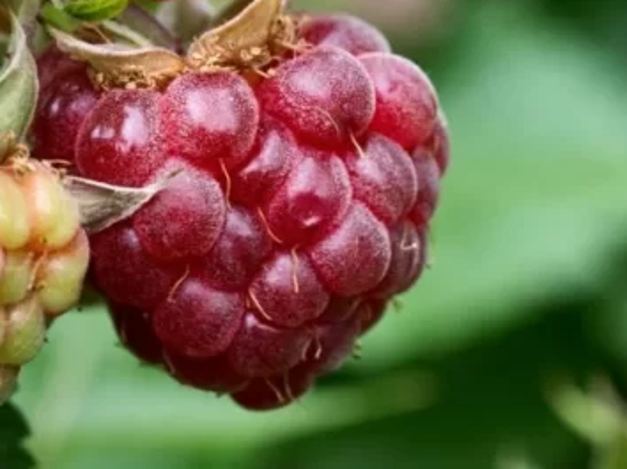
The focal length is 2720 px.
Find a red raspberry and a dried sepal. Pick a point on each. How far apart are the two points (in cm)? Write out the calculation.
Red raspberry: at (259, 204), depth ≈ 14.0 cm
Dried sepal: at (4, 96), depth ≈ 13.7 cm
Gap in the image plane ≈ 1.4 cm
Depth gap = 14.0 - 13.7 = 0.3 cm
Distance = √(gap in the image plane² + depth gap²) = √(1.4² + 0.3²) = 1.4 cm
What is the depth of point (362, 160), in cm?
14.2
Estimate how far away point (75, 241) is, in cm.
13.4
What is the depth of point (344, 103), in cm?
14.0
